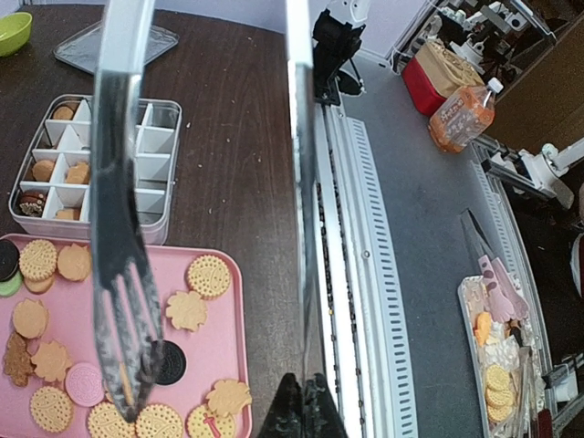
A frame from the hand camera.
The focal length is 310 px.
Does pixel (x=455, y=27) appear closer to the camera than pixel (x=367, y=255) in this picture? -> no
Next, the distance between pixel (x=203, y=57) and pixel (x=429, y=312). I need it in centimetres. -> 58.0 centimeters
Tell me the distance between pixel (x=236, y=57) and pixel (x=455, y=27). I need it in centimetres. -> 103.5 centimeters
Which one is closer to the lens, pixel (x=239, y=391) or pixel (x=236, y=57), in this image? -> pixel (x=239, y=391)
